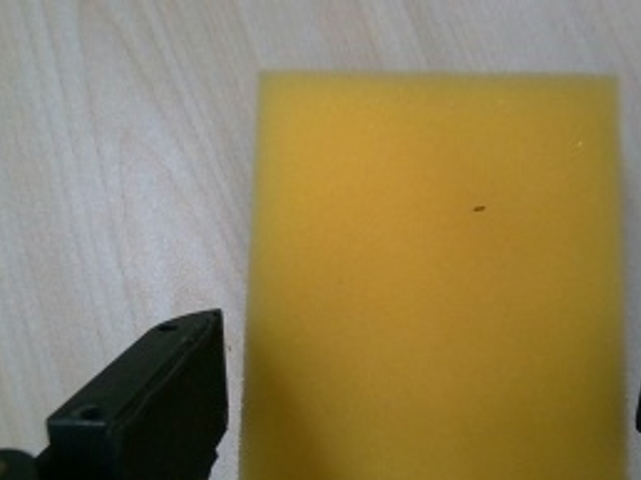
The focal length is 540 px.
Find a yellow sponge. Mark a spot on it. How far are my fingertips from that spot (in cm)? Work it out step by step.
Where the fingertips would meet: pixel (421, 339), depth ≈ 11.2 cm
Yellow sponge: pixel (431, 336), depth ≈ 9.5 cm
Ahead = object depth - fingertip depth = 9.5 - 11.2 = -1.7 cm
Right of the fingertips ≈ 0.0 cm
Down from the fingertips ≈ -0.2 cm
Straight-line distance = √(ahead² + right² + down²) = √((-1.7)² + 0.0² + (-0.2)²) = 1.7 cm
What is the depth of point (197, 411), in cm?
8.3
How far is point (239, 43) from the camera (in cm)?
13.9
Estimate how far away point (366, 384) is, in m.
0.095
